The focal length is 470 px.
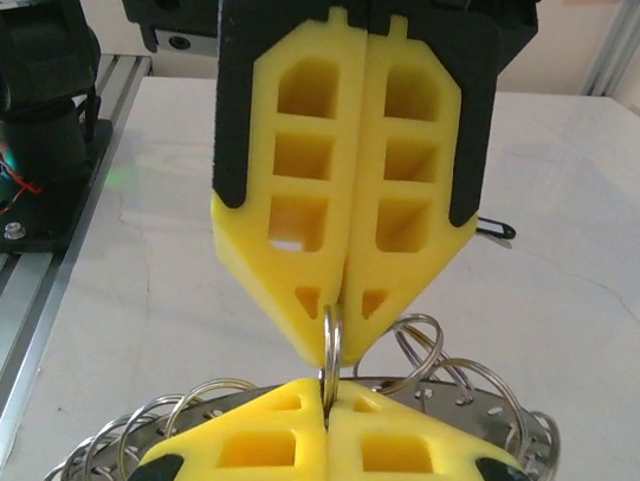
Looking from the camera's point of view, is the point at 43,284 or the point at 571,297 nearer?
the point at 43,284

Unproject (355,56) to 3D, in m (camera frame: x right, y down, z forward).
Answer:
(0.006, -0.033, 0.084)

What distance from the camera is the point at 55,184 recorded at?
38.6 cm

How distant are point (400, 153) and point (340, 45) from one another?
23 mm

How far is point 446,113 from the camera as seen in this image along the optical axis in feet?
0.29

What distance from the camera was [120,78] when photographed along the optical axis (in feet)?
1.93

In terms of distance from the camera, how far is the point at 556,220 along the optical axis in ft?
1.44

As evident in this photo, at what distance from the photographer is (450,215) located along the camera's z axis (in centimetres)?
9.0

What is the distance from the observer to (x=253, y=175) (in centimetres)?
8.2

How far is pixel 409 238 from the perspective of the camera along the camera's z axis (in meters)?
0.10

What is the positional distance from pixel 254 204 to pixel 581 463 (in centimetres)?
26.7

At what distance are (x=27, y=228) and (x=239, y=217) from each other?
0.33 meters

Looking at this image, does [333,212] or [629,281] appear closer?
[333,212]

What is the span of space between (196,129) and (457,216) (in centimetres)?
46.1

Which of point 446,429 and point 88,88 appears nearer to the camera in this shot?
point 446,429

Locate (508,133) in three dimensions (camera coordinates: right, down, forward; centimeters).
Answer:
(23.7, -13.5, 58.2)

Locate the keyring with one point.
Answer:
(510, 391)

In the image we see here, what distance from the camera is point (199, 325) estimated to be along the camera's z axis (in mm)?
303
